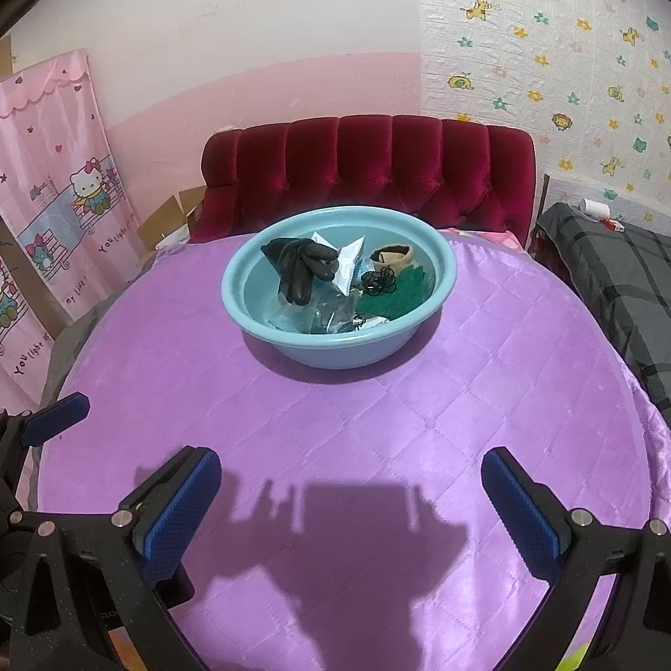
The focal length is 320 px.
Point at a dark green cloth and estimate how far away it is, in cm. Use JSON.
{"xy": [409, 294], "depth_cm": 34.1}
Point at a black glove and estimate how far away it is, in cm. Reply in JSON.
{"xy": [300, 259], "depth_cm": 36.7}
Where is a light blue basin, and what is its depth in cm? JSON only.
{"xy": [251, 280], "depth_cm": 37.9}
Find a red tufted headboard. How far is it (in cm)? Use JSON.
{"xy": [449, 173], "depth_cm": 91.5}
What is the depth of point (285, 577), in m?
0.229
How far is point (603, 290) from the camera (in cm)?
74.8
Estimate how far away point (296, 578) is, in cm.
22.8
